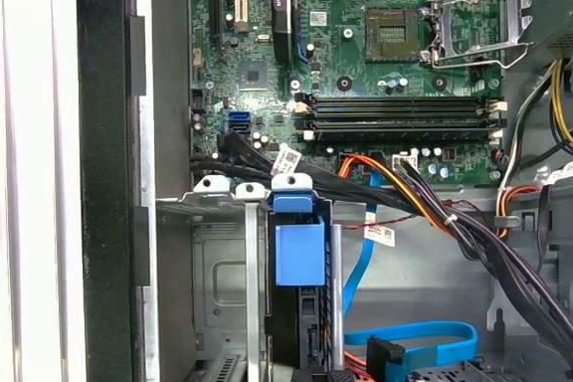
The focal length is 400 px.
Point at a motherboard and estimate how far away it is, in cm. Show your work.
Location: (320, 75)
Opposite edges: (191, 89), (500, 89)
Span in pixels = 500 - 191 = 309 px
Physical span ≈ 24.3 cm
Distance = focal length * physical span / span in pixels = 400 * 24.3 / 309 = 31.5 cm
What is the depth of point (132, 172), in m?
0.155
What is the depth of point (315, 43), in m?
0.308
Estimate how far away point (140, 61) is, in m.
0.157
